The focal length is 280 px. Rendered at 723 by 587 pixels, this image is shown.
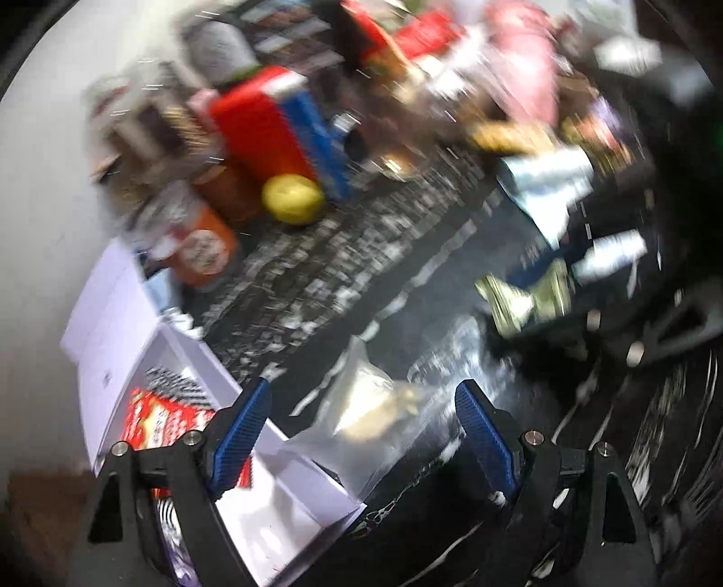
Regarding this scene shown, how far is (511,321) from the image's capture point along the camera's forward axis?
0.13 meters

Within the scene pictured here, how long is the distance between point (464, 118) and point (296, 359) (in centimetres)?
29.3

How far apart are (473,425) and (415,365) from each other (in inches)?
3.61

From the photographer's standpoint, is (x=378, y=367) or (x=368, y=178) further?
(x=368, y=178)

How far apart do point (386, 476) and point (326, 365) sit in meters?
0.09

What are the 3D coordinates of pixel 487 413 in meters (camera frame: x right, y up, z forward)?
(0.045, -0.039, 0.086)

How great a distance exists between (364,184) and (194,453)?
29.2 cm

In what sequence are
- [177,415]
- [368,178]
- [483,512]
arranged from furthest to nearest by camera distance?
[368,178], [177,415], [483,512]

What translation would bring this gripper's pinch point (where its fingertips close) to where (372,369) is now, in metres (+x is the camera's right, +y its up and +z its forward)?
(0.009, -0.010, 0.062)

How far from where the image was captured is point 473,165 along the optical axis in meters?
0.26

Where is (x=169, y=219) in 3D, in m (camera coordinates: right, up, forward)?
(-0.183, 0.083, 0.210)

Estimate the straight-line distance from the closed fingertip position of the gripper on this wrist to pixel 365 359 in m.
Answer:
0.07

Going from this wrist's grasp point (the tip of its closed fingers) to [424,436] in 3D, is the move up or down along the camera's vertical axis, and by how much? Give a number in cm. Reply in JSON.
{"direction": "down", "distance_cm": 4.9}

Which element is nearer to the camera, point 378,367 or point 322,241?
point 378,367

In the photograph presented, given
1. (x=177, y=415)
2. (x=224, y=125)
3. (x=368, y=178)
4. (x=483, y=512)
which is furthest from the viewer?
(x=368, y=178)

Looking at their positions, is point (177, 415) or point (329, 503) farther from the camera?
point (177, 415)

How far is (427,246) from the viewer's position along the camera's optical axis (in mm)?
225

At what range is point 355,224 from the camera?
263mm

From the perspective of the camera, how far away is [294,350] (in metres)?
0.22

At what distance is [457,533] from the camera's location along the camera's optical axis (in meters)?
0.12

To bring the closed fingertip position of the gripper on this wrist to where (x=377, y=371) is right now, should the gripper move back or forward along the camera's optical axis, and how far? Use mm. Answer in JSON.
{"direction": "forward", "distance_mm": 60}

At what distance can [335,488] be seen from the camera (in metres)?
0.15

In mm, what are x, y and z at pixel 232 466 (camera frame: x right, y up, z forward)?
(-41, -51, 71)

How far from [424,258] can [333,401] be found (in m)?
0.13

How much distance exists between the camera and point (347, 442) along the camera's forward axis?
0.17m

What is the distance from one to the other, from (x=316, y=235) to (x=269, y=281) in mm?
66

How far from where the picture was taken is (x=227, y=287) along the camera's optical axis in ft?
0.93
